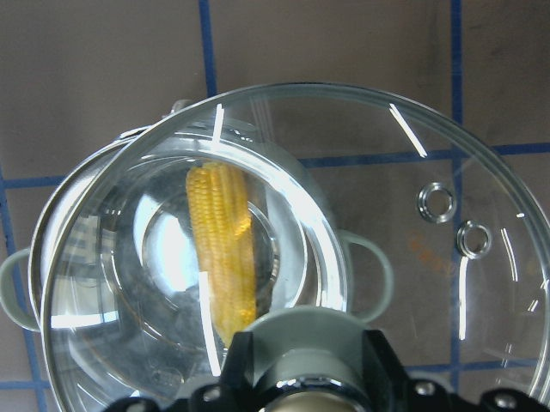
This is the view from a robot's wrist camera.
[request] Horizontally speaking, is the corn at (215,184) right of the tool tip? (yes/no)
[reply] No
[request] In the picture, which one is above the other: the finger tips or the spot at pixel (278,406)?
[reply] The finger tips
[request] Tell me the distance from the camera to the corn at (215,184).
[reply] 27.4cm
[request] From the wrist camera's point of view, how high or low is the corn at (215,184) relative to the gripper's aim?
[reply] Up by 6.2cm
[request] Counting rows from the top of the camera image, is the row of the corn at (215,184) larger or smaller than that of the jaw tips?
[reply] Smaller
